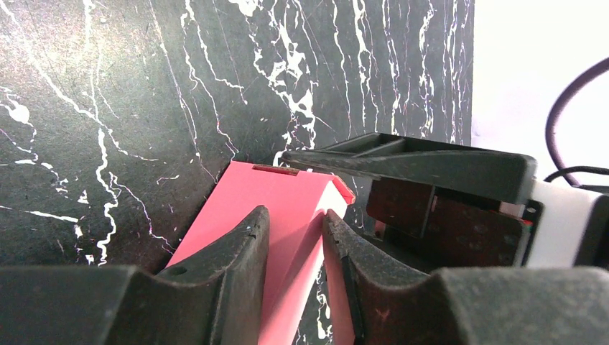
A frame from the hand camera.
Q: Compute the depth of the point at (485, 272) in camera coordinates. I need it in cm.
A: 3.3 cm
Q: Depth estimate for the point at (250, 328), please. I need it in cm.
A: 9.6 cm
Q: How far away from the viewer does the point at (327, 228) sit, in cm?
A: 11.6 cm
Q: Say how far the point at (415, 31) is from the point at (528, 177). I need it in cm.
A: 30.2 cm
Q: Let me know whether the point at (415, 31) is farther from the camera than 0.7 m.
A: Nope
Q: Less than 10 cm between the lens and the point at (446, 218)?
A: Nope
